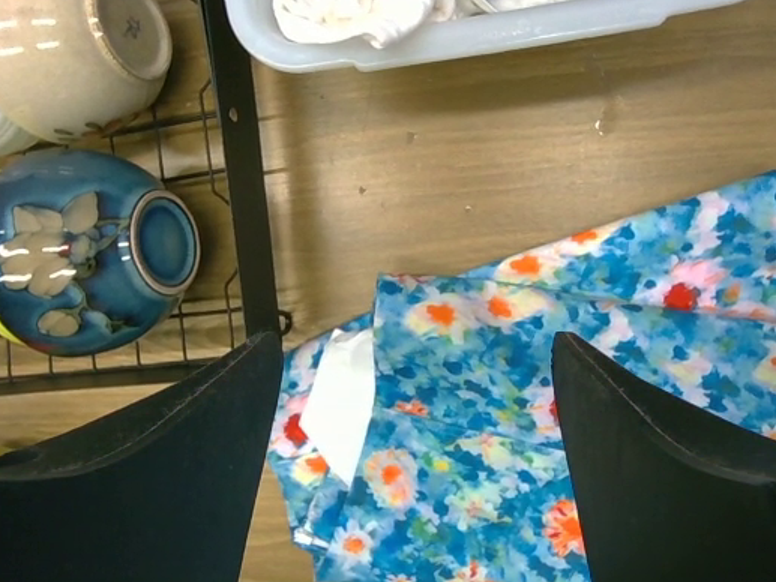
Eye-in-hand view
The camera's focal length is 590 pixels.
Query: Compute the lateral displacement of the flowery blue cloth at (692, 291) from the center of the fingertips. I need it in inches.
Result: right: 6.3
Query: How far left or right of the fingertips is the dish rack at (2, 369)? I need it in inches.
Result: left: 12.6
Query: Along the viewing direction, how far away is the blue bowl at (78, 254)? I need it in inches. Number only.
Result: 11.6
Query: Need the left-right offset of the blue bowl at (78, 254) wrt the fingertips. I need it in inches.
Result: left: 6.9
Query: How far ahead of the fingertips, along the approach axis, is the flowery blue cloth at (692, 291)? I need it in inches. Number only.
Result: 5.3
